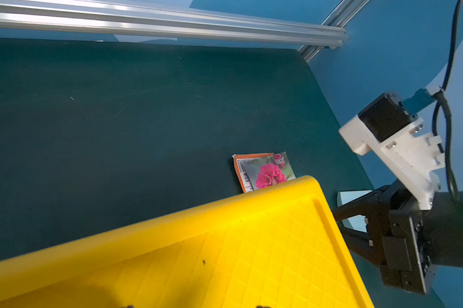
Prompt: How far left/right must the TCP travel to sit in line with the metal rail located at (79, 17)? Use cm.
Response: That's 16.1 cm left.

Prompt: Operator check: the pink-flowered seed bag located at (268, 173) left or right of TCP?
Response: Right!

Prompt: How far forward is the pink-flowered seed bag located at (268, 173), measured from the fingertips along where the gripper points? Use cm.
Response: Close to 32.3 cm.

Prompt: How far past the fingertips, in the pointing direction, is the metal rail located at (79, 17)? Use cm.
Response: 32.2 cm ahead.

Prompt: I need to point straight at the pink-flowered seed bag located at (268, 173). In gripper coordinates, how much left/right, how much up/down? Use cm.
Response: Move 13.0 cm right and 12.2 cm down.

